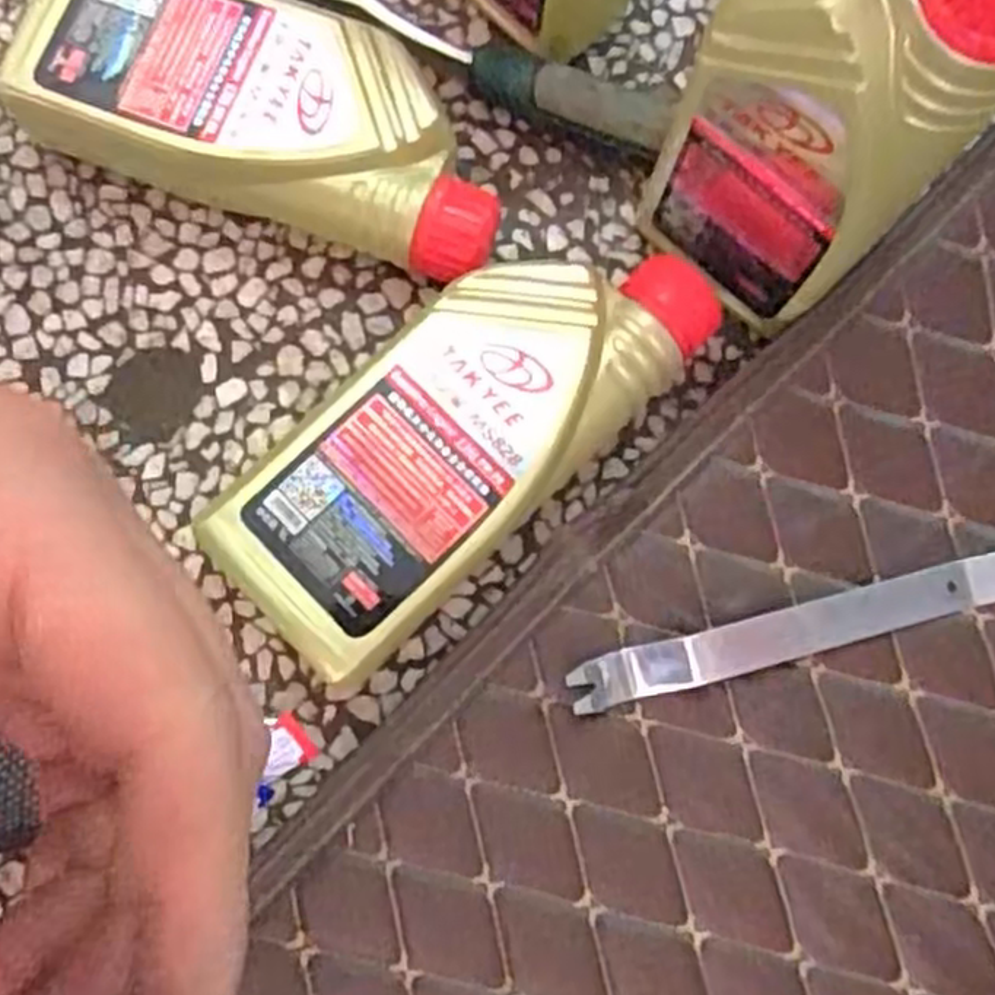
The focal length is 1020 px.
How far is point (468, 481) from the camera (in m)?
0.429
